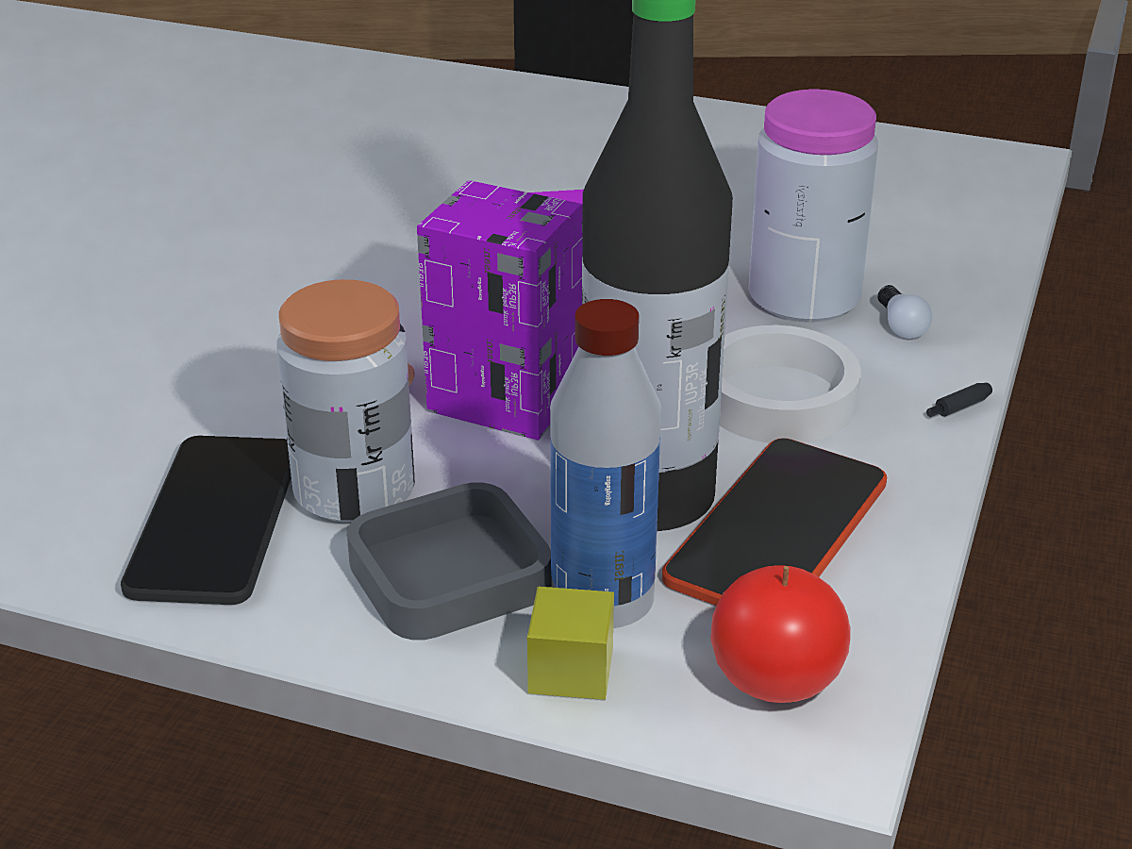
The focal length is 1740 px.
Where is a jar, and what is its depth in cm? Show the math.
Location: (812, 204)
Edges: (800, 321), (823, 89)
Size in the image = √((823 − 800)² + (321 − 89)²) = 233 px
Physical size ≈ 14.8 cm
Distance = focal length × physical size / size in the image = 1740 × 14.8 / 233 = 110.5 cm
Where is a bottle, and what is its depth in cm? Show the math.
Location: (606, 464)
Edges: (550, 463), (658, 463)
Size in the image = 658 − 550 = 108 px
Physical size ≈ 5.3 cm
Distance = focal length × physical size / size in the image = 1740 × 5.3 / 108 = 85.4 cm
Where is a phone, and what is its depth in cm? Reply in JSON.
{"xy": [776, 518], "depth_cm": 95.1}
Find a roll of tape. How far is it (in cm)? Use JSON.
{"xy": [789, 414], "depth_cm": 101.2}
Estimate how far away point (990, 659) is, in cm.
196.0
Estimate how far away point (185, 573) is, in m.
0.912
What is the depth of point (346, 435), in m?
0.921
